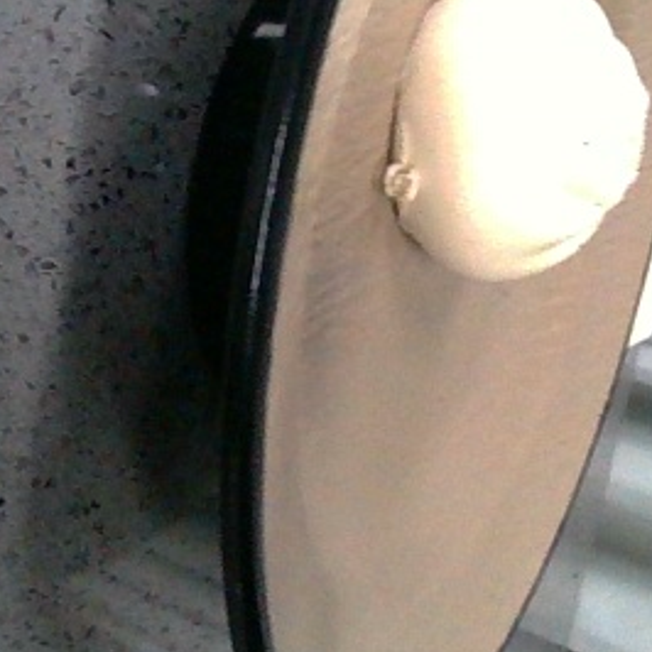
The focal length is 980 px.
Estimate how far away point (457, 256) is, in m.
0.180
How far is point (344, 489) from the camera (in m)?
0.191
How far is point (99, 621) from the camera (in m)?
0.177
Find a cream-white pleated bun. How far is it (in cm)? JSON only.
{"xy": [520, 116], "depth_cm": 16.3}
